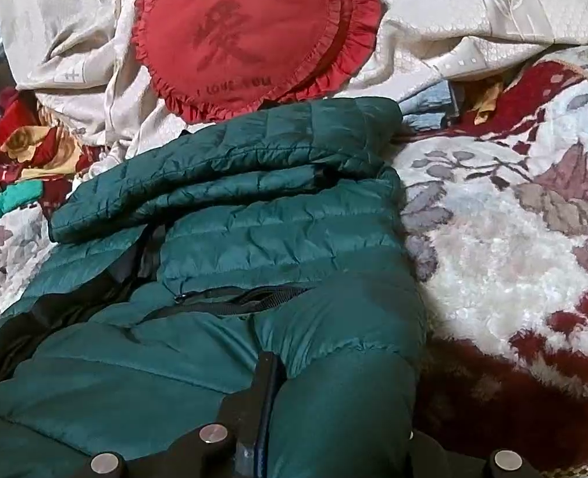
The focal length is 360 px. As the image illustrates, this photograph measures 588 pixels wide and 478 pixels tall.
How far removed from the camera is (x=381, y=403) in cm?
8.9

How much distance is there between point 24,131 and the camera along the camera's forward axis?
2.611 feet

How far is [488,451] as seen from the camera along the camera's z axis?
14.1cm

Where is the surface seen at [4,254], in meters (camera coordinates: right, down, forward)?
(-0.634, 0.016, 0.598)

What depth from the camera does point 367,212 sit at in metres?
0.261

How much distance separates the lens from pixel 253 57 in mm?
524

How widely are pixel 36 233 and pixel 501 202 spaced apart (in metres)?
0.867

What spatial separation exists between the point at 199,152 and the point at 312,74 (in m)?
0.306

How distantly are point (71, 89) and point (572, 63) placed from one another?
1.069m

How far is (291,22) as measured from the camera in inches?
19.41

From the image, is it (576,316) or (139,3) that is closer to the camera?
(576,316)

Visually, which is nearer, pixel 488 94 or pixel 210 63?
pixel 488 94

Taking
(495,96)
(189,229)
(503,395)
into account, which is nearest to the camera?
(503,395)

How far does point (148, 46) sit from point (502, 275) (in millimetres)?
653

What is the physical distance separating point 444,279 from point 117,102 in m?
0.728

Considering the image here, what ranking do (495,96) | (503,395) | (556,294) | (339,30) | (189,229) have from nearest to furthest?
1. (503,395)
2. (556,294)
3. (189,229)
4. (495,96)
5. (339,30)

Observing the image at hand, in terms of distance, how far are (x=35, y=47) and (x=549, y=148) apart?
4.427ft

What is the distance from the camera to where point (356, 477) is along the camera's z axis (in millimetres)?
71

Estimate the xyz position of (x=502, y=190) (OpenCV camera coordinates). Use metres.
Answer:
(0.185, -0.047, 0.281)

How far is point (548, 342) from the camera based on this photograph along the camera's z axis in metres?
0.164

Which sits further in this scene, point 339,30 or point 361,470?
point 339,30

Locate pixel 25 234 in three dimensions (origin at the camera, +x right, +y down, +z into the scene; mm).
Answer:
(-609, -25, 652)

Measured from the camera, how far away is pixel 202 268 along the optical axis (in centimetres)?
27.1
